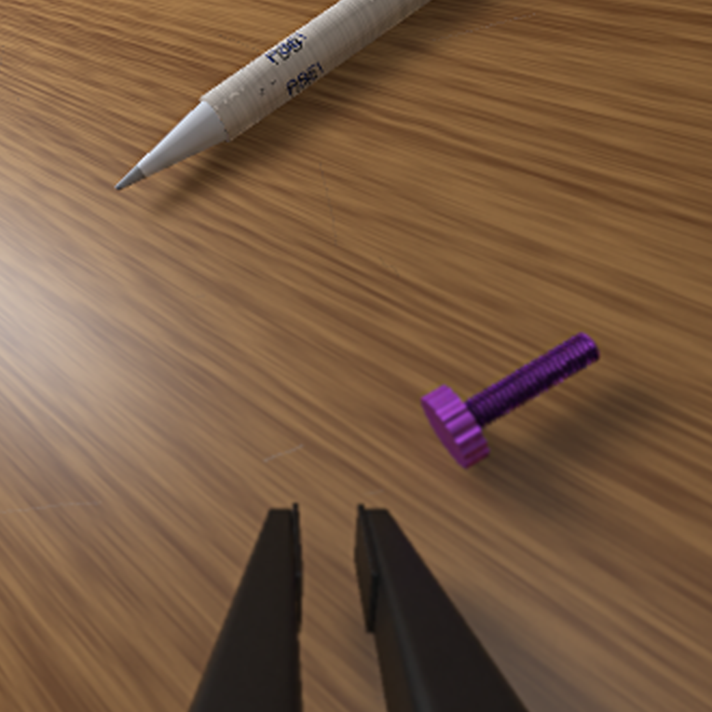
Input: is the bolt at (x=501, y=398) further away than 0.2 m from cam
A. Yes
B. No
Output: B. No
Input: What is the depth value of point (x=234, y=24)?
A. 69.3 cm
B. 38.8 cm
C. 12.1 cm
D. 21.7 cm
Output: D. 21.7 cm
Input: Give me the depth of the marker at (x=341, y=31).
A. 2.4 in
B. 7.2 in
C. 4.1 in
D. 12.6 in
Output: B. 7.2 in
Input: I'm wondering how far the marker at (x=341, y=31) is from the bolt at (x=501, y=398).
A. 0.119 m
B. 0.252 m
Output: A. 0.119 m
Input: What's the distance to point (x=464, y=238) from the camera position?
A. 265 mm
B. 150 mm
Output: B. 150 mm
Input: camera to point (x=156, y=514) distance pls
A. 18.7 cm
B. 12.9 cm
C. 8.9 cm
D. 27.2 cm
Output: B. 12.9 cm
